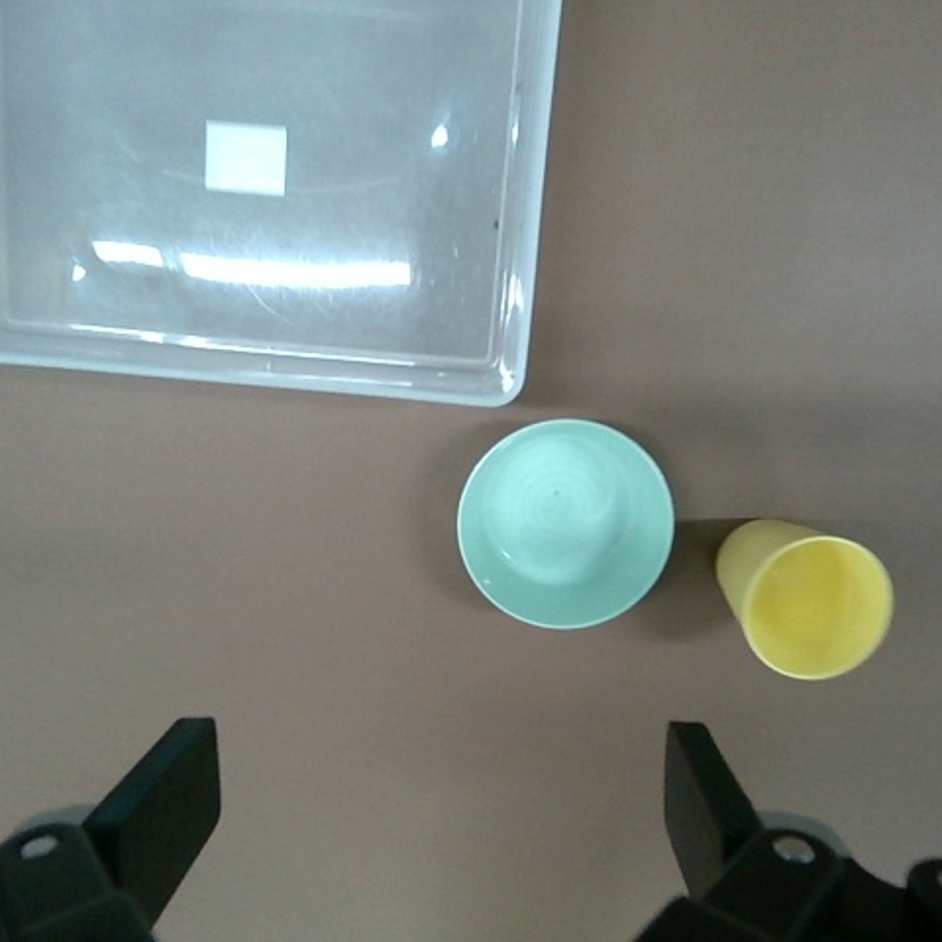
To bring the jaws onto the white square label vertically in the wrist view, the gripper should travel 22.1 centimetres up.
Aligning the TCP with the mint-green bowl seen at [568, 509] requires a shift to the right.
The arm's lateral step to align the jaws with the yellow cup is 20.0 centimetres right.
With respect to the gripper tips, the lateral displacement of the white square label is 12.8 centimetres left.
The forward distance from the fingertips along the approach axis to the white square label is 28.3 centimetres.
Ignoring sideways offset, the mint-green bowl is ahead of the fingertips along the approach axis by 30.4 centimetres.
